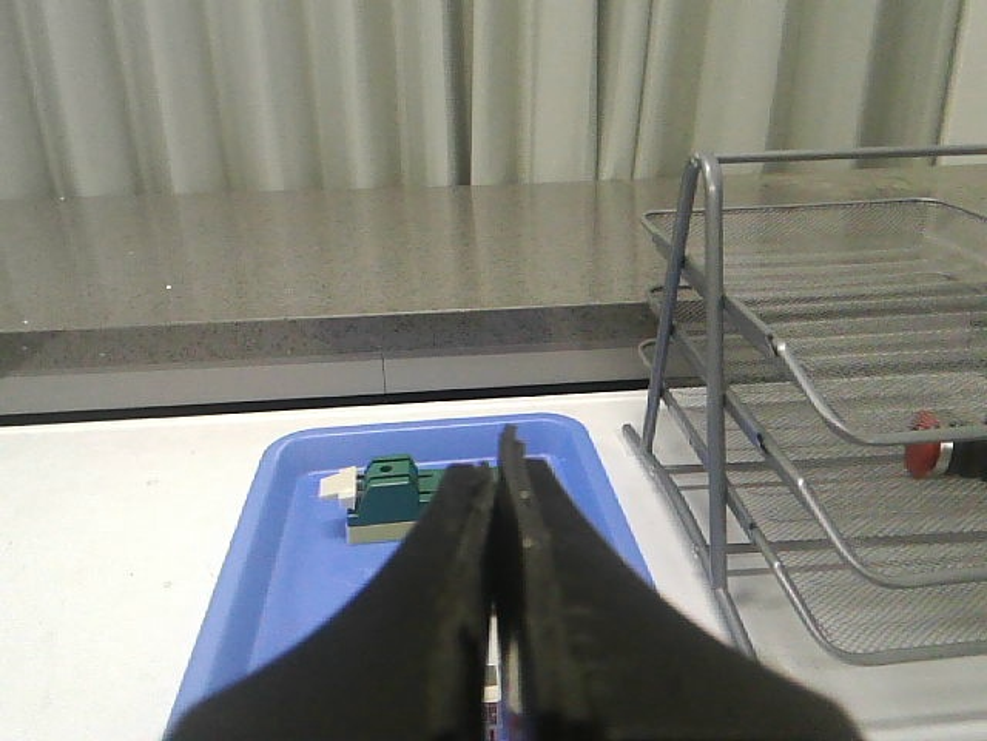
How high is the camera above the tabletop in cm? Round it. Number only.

35

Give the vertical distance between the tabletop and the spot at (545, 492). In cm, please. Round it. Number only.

29

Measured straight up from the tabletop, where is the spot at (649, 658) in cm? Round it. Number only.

30

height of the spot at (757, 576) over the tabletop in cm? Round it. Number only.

0

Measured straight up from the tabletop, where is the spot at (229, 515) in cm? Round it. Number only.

0

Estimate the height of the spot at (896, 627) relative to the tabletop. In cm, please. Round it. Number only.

2

